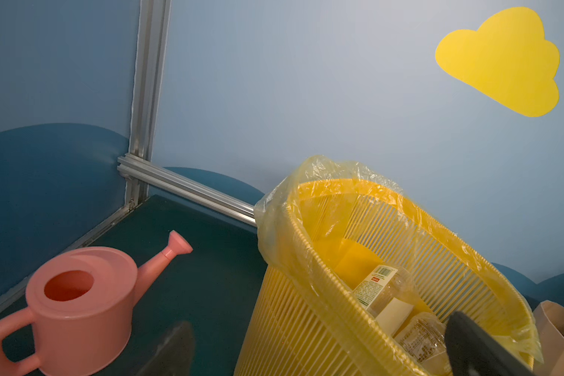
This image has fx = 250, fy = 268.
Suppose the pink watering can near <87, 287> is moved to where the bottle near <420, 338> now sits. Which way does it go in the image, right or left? right
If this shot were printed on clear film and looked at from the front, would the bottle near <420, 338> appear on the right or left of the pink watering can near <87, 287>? right
